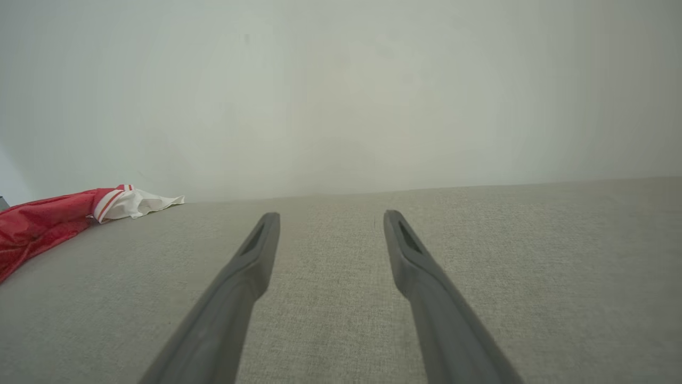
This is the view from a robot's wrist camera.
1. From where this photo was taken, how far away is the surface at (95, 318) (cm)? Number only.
21.0
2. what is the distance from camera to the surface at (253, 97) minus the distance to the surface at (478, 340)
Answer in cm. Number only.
44.4
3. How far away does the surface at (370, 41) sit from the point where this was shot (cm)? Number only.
41.8
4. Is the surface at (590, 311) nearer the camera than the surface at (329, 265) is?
Yes.
